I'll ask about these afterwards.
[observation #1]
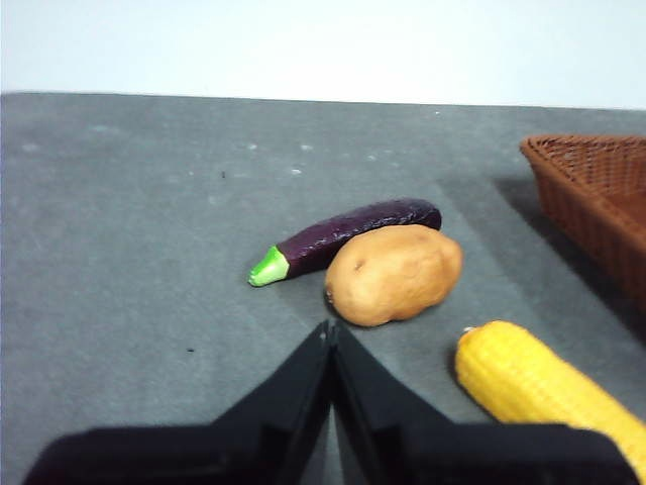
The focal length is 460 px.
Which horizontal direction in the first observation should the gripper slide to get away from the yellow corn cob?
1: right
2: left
2
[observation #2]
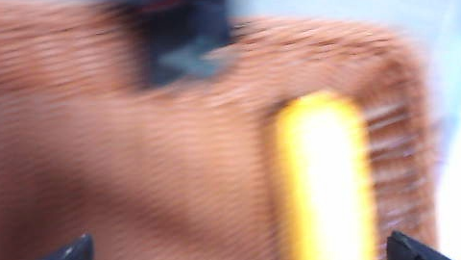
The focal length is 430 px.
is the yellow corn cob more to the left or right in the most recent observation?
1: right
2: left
1
